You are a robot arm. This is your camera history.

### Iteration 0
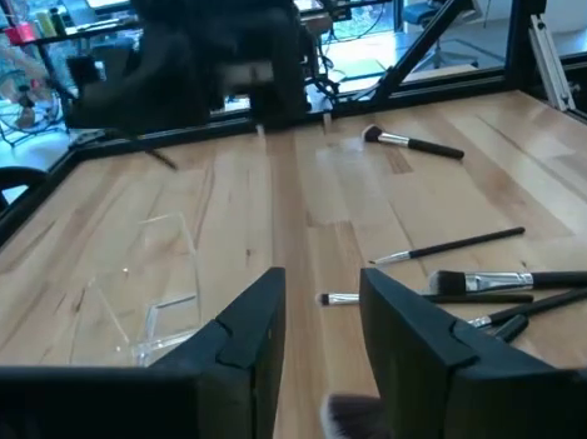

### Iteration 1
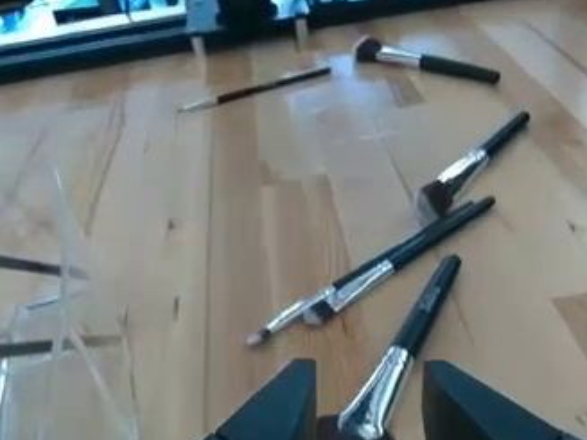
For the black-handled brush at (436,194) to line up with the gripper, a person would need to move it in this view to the left.
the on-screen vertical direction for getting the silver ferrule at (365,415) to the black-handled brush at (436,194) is up
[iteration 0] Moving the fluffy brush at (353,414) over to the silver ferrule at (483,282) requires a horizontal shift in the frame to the right.
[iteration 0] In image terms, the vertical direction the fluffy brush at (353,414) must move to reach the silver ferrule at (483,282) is up.
